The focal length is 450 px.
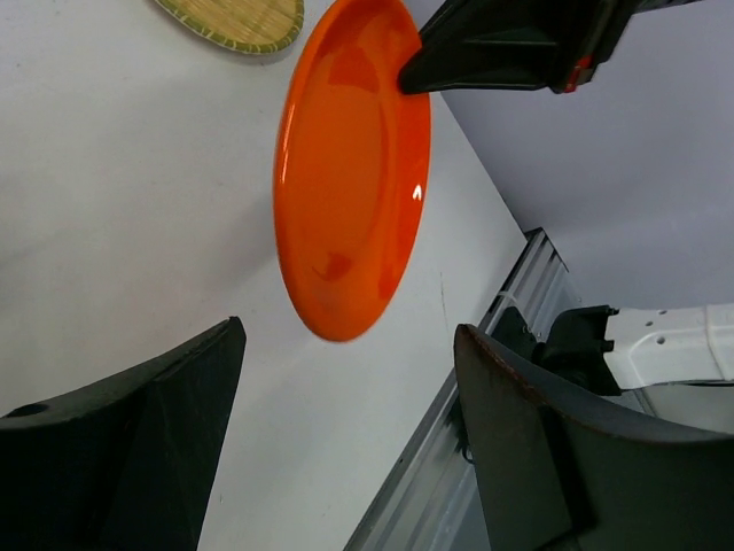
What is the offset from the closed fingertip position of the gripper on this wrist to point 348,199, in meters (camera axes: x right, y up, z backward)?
(-0.003, 0.057, -0.073)

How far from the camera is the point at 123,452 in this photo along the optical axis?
0.08m

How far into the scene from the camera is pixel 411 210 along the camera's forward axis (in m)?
0.27

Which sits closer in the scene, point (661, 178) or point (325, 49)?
point (325, 49)

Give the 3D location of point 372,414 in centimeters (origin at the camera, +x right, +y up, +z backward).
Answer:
(0.6, -12.5, -41.2)

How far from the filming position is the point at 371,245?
0.808 feet

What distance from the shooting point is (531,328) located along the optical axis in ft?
2.06

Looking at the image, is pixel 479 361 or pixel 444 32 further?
pixel 444 32

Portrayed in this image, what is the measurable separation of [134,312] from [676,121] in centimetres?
62.4

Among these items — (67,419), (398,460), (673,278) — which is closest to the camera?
(67,419)

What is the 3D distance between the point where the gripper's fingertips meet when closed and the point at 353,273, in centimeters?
8.4

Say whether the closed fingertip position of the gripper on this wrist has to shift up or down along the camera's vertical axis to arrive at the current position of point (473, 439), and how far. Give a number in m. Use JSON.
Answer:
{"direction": "down", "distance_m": 0.028}

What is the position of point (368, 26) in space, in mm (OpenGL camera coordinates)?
(1, 106, -189)

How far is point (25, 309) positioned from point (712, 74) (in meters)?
0.68

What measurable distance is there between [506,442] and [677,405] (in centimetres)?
91.5

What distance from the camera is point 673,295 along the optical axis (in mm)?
667

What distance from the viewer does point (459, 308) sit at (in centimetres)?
53.5

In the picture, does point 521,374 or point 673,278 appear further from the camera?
point 673,278

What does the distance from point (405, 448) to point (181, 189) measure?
30.4 centimetres

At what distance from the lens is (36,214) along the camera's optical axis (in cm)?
28.0

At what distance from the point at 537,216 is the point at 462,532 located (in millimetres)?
475

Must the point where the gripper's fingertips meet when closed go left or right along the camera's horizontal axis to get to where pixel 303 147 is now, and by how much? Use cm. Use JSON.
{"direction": "left", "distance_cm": 1.9}

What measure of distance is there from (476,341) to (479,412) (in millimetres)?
19

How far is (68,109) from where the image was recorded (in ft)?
1.01

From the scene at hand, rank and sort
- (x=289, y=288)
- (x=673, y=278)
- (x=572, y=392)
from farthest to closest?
(x=673, y=278), (x=289, y=288), (x=572, y=392)

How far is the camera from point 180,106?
0.36 m

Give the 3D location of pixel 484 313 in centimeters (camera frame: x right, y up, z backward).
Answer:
(15.1, -4.5, -56.8)
